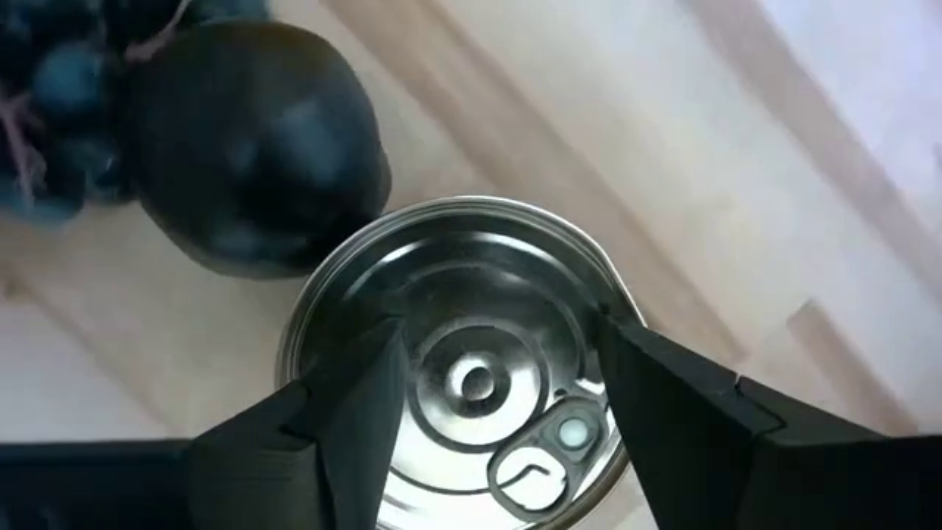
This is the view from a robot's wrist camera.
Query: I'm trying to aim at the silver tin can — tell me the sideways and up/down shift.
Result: left: 0.1 cm, down: 2.5 cm
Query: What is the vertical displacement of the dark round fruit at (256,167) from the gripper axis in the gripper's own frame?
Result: up: 4.1 cm
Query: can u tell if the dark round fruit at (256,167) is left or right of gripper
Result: left
